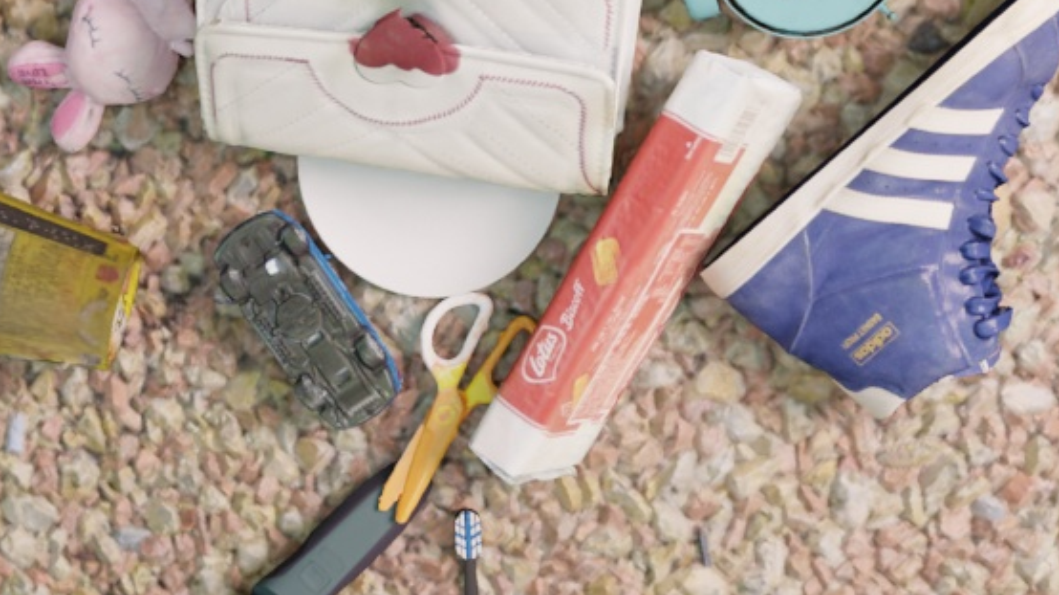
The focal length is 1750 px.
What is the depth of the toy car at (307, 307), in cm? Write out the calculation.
Edge pixels: (236, 225), (380, 413)
True size across the view ≈ 12.2 cm
Apparent size = √((380 − 236)² + (413 − 225)²) = 237 px
Distance from the camera = focal length × true size / apparent size = 1750 × 12.2 / 237 = 90.1 cm
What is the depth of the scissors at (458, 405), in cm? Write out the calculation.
Edge pixels: (492, 303), (378, 503)
True size across the view ≈ 11.8 cm
Apparent size = √((492 − 378)² + (503 − 303)²) = 230 px
Distance from the camera = focal length × true size / apparent size = 1750 × 11.8 / 230 = 89.8 cm
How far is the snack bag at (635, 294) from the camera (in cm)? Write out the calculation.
Edge pixels: (755, 65), (507, 480)
True size across the view ≈ 23.1 cm
Apparent size = √((755 − 507)² + (480 − 65)²) = 483 px
Distance from the camera = focal length × true size / apparent size = 1750 × 23.1 / 483 = 83.7 cm
